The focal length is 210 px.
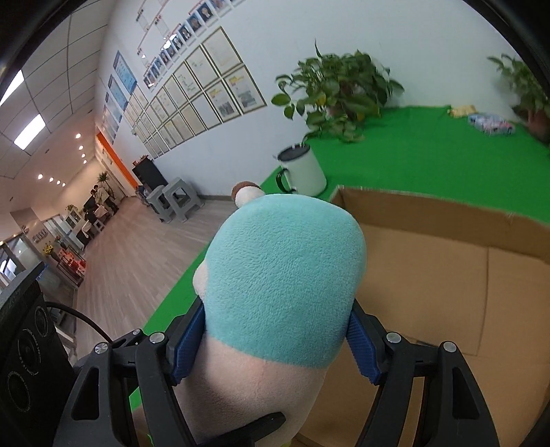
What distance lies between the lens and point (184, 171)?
275.2cm

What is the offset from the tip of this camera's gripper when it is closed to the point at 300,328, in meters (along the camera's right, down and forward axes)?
(0.009, 0.001, -0.046)

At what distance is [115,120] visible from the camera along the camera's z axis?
2.754m

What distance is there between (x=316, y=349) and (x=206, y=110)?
6.499ft

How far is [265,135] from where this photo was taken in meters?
1.440

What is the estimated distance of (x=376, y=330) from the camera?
7.9 centimetres

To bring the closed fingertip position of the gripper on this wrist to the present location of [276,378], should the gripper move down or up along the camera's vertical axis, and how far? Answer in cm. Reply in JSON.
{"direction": "down", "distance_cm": 2.5}

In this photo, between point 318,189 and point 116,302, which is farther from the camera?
point 116,302

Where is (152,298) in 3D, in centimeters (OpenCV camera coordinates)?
(-120.5, 59.5, 176.7)

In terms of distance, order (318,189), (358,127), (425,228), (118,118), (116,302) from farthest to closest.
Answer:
(118,118) > (116,302) > (358,127) > (318,189) > (425,228)

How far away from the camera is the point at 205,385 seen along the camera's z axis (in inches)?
3.00

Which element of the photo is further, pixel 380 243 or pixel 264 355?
pixel 380 243

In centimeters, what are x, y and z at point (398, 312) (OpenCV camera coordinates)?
(15.7, 9.4, 22.4)

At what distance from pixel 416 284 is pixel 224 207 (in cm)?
231.9

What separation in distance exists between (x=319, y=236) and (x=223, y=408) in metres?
0.093

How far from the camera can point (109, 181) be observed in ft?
16.941

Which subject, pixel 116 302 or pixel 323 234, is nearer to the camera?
pixel 323 234

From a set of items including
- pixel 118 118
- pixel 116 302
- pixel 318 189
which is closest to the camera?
pixel 318 189

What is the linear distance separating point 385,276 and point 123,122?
4.274m

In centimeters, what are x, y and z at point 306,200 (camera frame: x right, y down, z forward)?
(1.6, -2.0, 10.7)

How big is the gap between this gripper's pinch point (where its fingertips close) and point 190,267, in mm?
428

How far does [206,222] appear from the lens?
7.611 feet

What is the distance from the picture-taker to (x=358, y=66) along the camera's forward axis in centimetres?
59.4

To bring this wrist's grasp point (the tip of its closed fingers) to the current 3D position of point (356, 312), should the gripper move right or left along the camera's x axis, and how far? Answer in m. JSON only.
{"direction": "right", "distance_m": 0.039}

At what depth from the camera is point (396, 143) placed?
49.5 centimetres

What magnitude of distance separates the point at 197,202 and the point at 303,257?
295.8 cm

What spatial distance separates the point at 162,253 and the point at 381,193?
252.1 cm
